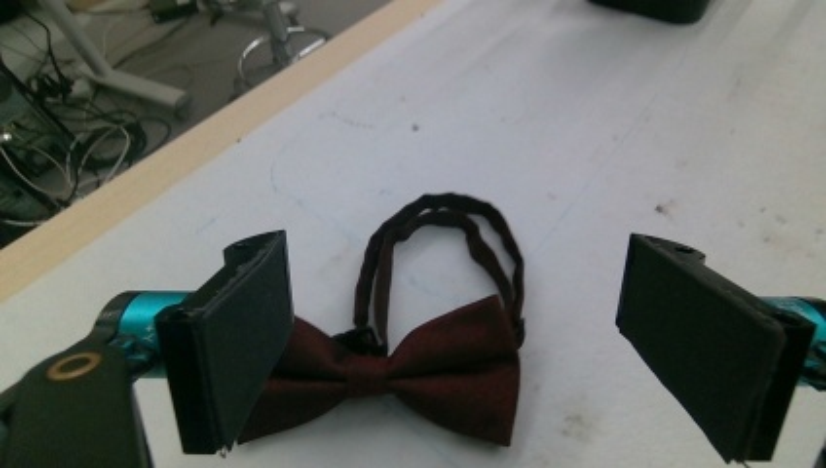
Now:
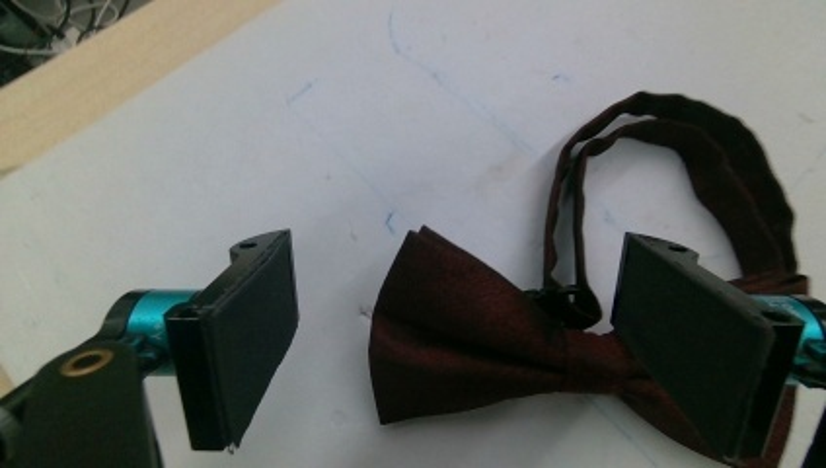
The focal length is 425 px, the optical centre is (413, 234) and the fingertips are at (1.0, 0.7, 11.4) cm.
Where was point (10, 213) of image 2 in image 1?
out of view
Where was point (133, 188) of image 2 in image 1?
[81, 305]
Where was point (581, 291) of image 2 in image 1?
[368, 330]
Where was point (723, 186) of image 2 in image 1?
[483, 247]
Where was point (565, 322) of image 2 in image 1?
[354, 350]
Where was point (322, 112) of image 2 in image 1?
[220, 236]
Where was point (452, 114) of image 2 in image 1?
[309, 226]
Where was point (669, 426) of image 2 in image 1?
[444, 417]
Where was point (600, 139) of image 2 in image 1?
[401, 228]
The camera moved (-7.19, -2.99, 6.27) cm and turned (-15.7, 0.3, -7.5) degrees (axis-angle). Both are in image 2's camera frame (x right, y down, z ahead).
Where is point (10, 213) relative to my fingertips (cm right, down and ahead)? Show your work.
Match in image 1: out of view, so can't triangulate
Estimated depth ~ 16.0 cm
Right of the camera = (x - centre x) * depth / focal length = (10 - 413) * 16.0 / 425 = -15.2 cm
Down from the camera = (y - centre y) * depth / focal length = (213 - 234) * 16.0 / 425 = -0.8 cm
From the fingertips = (right, down, depth) - fingertips = (-15.2, -0.8, 16.0) - (1.0, 0.7, 11.4) = (-16.2, -1.5, 4.6) cm
Between the fingers? no
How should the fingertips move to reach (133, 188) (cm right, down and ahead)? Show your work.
Match in image 1: (81, 305)
Lens distortion: small
Corrected for the turn = (81, 305) rotated by (15.7, -0.3, 7.5) degrees = (77, 143)
Shift in x = 77 - 133 = -56 px
Pixels from centre = 77 - 413 = -336 px
Depth = (focal length * move right - pixels from centre * move ahead) / shift = (425 * (-7.19) - (-336) * 6.27) / (-56) = (-3055.75 - (-2106.72)) / (-56) = -949.03 / (-56) = 16.9 cm
Right of the camera = (x - centre x) * depth / focal length = (133 - 413) * 16.9 / 425 = -11.1 cm
Down from the camera = (y - centre y) * depth / focal length = (188 - 234) * 16.9 / 425 = -1.8 cm
From the fingertips = (right, down, depth) - fingertips = (-11.1, -1.8, 16.9) - (1.0, 0.7, 11.4) = (-12.1, -2.5, 5.5) cm
Between the fingers? no
